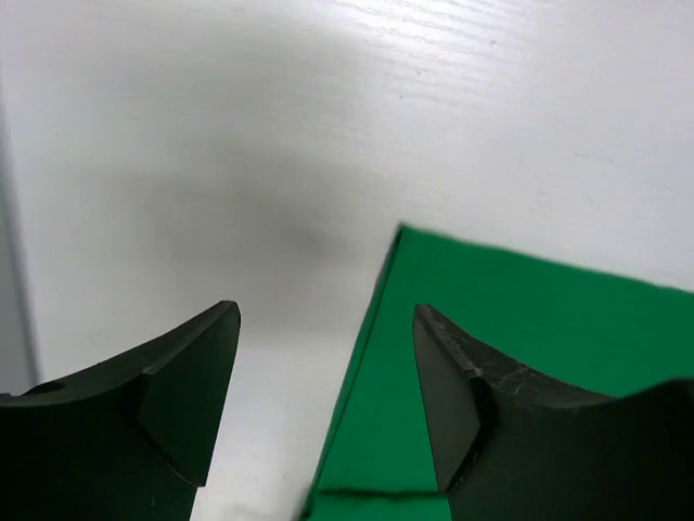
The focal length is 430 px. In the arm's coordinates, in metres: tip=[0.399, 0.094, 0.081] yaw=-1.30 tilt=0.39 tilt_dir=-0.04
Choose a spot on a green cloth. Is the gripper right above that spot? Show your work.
Green cloth: at (608, 333)
Where the gripper would land: (312, 238)
Gap right in the image ~ 0.175 m
Gap up in the image ~ -0.075 m
Image right, in the arm's axes = (cos(yaw), sin(yaw)) = (cos(-1.30), sin(-1.30)) = (0.267, -0.964)
Image up, in the arm's axes = (-sin(yaw), cos(yaw)) = (0.964, 0.267)
Move = gap right * image right + gap up * image up = 0.175 * (0.267, -0.964) + (-0.075) * (0.964, 0.267) = (-0.026, -0.189) m
Goal = tip + move = (0.399, 0.094) + (-0.026, -0.189) = (0.373, -0.095) m
Length of the move = sqrt((-0.026)**2 + (-0.189)**2) = 0.191 m
Lined up (within 0.02 m)? 0.191 >= 0.02, so no
